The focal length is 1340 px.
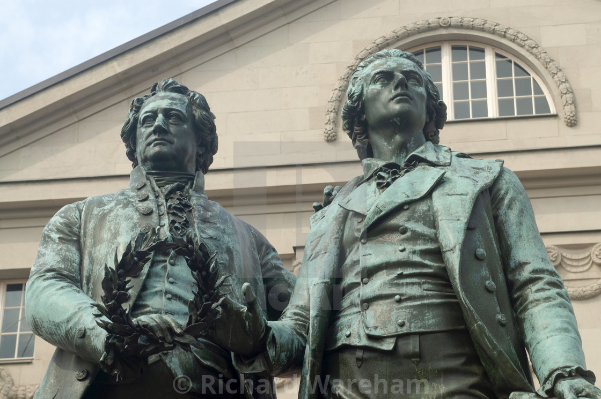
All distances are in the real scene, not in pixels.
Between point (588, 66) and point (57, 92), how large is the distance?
334 inches

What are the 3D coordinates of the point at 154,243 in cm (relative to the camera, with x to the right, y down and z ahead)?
(-70, 21, 643)

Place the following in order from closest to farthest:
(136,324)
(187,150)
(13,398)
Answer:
(136,324) < (187,150) < (13,398)

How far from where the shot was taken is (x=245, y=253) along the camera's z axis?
763cm

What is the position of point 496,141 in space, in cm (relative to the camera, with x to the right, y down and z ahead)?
(298, -89, 2047)

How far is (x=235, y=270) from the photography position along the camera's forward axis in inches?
292

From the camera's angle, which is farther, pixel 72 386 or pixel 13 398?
pixel 13 398

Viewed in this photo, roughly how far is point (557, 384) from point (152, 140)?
2.96 m

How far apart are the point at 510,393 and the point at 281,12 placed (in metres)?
16.7

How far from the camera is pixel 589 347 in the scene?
1816 cm

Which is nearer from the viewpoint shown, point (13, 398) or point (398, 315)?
point (398, 315)

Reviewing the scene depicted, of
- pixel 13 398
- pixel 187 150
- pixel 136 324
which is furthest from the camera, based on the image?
pixel 13 398

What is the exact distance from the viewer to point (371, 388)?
641 cm

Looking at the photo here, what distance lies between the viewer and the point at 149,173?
25.8 feet

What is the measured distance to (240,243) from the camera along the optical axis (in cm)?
763

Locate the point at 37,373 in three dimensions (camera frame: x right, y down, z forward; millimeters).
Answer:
(-3896, 2573, 19859)

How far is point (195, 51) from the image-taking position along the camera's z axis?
22.0 meters

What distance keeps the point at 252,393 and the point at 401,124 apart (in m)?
1.72

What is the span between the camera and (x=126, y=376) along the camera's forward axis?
6430 mm

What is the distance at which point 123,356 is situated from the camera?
20.8ft

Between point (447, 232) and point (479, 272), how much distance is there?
0.25 meters

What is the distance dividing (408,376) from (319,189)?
44.9ft
